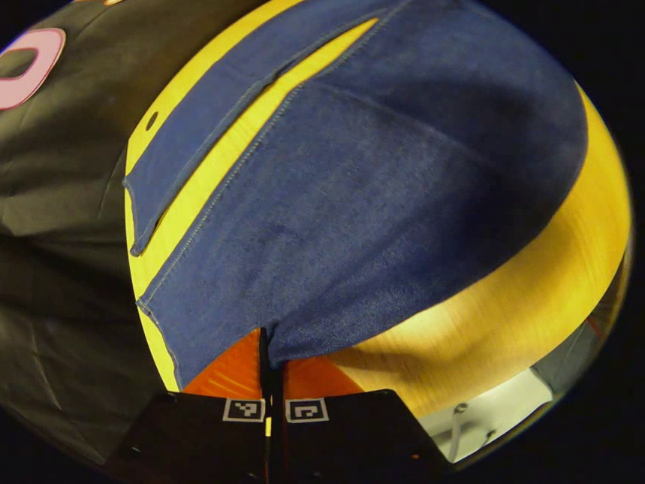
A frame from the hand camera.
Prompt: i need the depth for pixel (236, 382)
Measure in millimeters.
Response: 77 millimeters

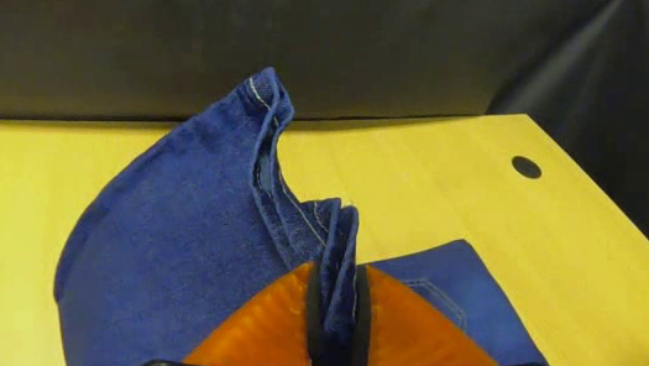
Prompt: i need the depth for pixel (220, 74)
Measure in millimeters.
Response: 399 millimeters

